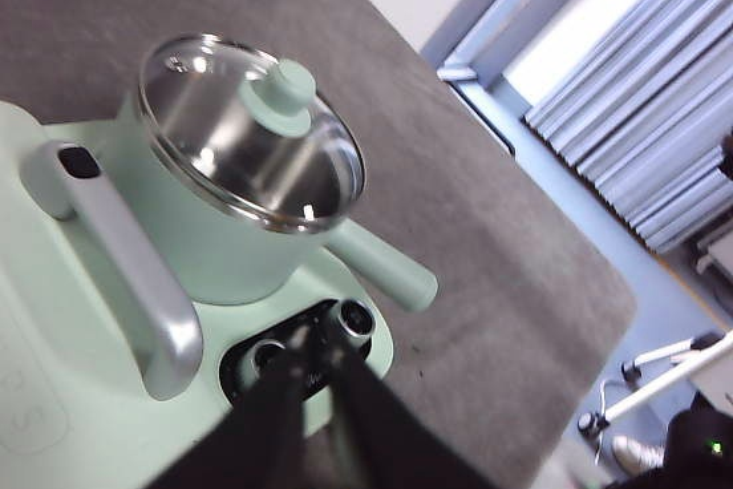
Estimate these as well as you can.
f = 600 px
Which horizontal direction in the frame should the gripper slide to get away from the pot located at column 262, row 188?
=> right
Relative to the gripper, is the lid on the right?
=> nope
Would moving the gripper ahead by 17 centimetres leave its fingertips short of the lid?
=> yep
